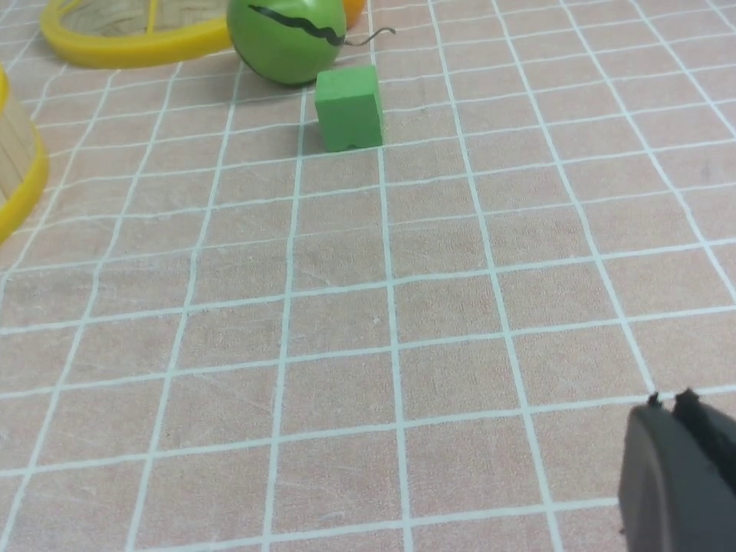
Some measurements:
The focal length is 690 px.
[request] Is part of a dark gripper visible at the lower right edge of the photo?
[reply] Yes, part of a dark gripper is visible at the lower right edge.
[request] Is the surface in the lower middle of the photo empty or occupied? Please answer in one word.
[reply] Empty
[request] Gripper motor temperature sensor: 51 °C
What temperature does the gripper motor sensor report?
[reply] 51 °C
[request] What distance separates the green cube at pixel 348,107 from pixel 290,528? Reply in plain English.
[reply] As the crow flies, the green cube at pixel 348,107 to pixel 290,528 is 10 inches.
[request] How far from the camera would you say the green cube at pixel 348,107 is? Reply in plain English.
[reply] From where the picture was taken, the green cube at pixel 348,107 is about 16 inches away.
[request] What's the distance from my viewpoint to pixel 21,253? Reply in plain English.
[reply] From the lens, pixel 21,253 is about 15 inches away.
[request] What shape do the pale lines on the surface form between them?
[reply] Roughly square cells
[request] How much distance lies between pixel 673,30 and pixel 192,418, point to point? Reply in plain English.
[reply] The real-world distance between pixel 673,30 and pixel 192,418 is approximately 16 inches.
